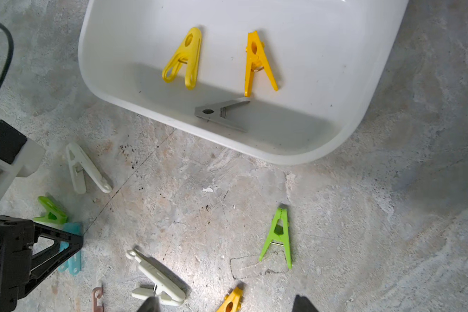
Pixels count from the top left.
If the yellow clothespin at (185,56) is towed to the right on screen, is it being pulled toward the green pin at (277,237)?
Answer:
yes
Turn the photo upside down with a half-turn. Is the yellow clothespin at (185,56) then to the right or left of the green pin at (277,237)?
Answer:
right
